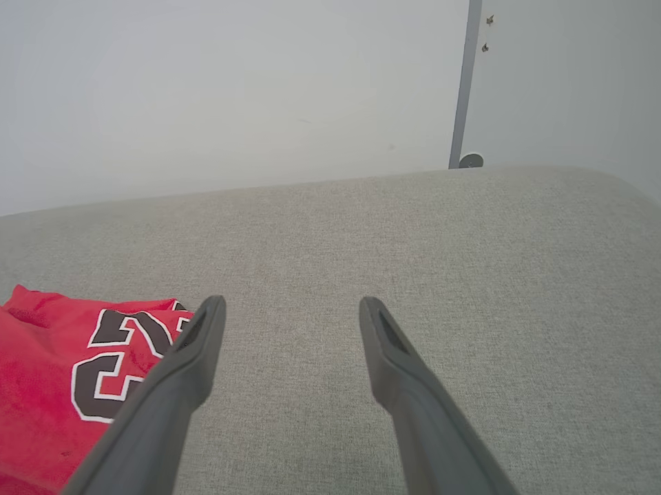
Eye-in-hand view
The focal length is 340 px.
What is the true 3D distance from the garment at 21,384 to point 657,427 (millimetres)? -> 389 mm
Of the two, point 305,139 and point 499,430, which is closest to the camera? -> Point 499,430
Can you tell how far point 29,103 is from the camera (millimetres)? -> 562 mm
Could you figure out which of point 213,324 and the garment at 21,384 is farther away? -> The garment at 21,384
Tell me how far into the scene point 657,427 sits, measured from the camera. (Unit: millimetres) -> 207 mm
